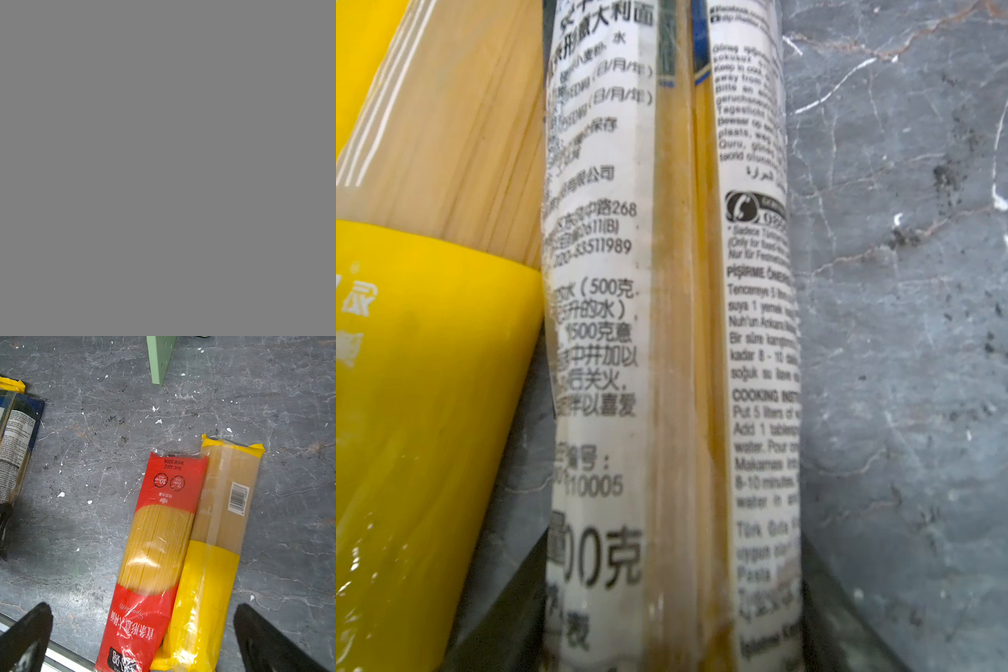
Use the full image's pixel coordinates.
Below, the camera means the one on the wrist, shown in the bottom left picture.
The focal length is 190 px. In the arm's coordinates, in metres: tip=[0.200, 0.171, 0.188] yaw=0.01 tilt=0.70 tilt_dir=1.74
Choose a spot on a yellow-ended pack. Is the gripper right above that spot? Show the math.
Yellow-ended pack: pixel (212, 569)
Going straight down, the gripper lands at: (162, 575)
Error right in the picture ~ 0.059 m
Error up in the picture ~ 0.008 m
Picture right, in the arm's axes = (cos(yaw), sin(yaw)) = (cos(0.01), sin(0.01)) = (1.000, 0.010)
Picture up, in the arm's axes = (-sin(yaw), cos(yaw)) = (-0.010, 1.000)
Move = error right * picture right + error up * picture up = 0.059 * (1.000, 0.010) + 0.008 * (-0.010, 1.000) = (0.059, 0.009) m
Goal = tip + move = (0.200, 0.171) + (0.059, 0.009) = (0.259, 0.180) m
Distance to move = sqrt(0.059**2 + 0.009**2) = 0.060 m
Lined up (within 0.02 m)? 0.060 >= 0.02, so no
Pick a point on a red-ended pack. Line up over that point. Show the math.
Red-ended pack: pixel (157, 545)
Going straight down, the gripper lands at: (162, 575)
Error right in the picture ~ -0.006 m
Error up in the picture ~ 0.034 m
Picture right, in the arm's axes = (cos(yaw), sin(yaw)) = (cos(0.01), sin(0.01)) = (1.000, 0.010)
Picture up, in the arm's axes = (-sin(yaw), cos(yaw)) = (-0.010, 1.000)
Move = error right * picture right + error up * picture up = -0.006 * (1.000, 0.010) + 0.034 * (-0.010, 1.000) = (-0.006, 0.034) m
Goal = tip + move = (0.200, 0.171) + (-0.006, 0.034) = (0.194, 0.205) m
Distance to move = sqrt((-0.006)**2 + 0.034**2) = 0.035 m
Lined up before the move (within 0.02 m)? 0.035 >= 0.02, so no
